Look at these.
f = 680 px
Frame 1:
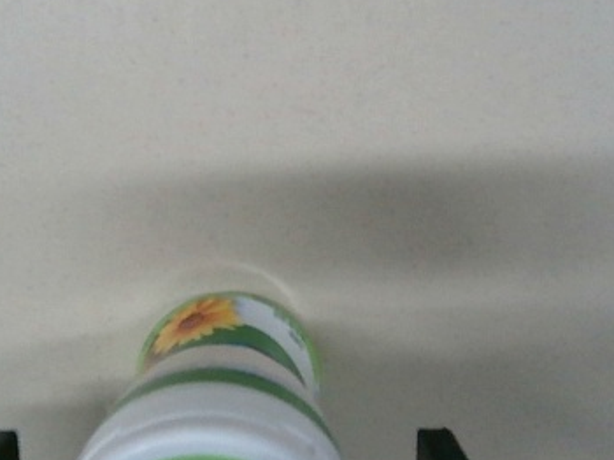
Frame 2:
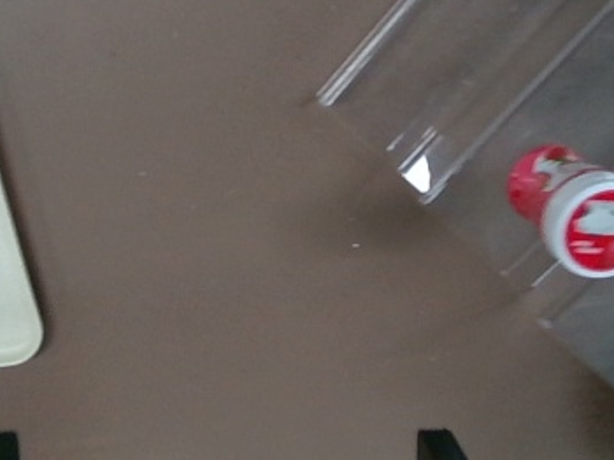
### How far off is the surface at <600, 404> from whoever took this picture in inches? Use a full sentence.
The depth of the surface at <600, 404> is 23.9 inches.

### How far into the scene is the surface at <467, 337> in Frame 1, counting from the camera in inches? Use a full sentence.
Looking through the camera, the surface at <467, 337> in Frame 1 is about 7.9 inches away.

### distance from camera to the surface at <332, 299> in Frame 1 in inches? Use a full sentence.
The camera depth at the surface at <332, 299> in Frame 1 is 7.7 inches.

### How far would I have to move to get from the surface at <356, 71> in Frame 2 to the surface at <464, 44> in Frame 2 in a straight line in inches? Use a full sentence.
The distance from the surface at <356, 71> in Frame 2 to the surface at <464, 44> in Frame 2 is 3.1 inches.

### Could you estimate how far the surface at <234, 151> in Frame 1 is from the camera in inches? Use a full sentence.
In camera coordinates, the surface at <234, 151> in Frame 1 has a depth of 7.3 inches.

